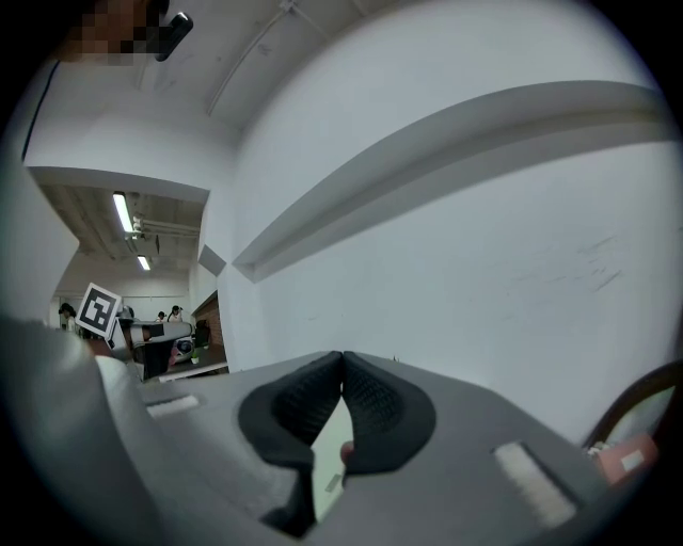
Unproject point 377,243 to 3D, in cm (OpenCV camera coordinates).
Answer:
(12.4, -10.1, 56.8)

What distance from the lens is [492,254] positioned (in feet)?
1.148

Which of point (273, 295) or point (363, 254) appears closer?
point (363, 254)

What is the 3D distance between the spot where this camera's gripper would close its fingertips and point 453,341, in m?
0.468

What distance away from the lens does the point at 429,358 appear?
0.433m

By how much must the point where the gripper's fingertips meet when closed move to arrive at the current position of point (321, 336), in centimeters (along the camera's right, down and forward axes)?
(-8.9, 24.4, 59.6)

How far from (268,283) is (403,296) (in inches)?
33.85

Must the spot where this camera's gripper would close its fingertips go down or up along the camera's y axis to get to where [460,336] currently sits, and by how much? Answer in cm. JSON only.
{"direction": "down", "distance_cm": 13.5}

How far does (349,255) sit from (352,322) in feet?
0.872

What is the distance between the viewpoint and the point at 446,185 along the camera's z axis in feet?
1.403

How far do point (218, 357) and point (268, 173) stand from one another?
1.757 metres

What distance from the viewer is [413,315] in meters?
0.477

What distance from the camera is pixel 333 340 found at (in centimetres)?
66.1

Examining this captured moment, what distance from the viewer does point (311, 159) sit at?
54.3 centimetres

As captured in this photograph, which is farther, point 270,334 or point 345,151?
point 270,334

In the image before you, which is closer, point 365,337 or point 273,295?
point 365,337

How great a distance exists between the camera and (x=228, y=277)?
1014 millimetres

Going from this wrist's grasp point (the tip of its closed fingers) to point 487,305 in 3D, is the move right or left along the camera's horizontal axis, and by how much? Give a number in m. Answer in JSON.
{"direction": "right", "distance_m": 0.405}

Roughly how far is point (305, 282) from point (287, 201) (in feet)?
1.266

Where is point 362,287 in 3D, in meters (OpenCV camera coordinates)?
(0.073, 0.059, 0.595)

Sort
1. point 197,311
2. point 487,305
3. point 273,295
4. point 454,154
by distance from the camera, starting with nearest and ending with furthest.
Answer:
1. point 487,305
2. point 454,154
3. point 273,295
4. point 197,311

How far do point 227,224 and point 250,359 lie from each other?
3.369 feet

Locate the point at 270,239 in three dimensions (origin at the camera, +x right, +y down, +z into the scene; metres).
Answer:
(-0.404, -0.181, 0.848)

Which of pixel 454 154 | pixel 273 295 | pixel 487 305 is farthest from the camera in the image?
pixel 273 295

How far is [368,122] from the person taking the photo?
1.294ft

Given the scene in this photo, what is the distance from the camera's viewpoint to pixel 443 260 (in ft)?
1.422

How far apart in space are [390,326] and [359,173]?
0.538 m
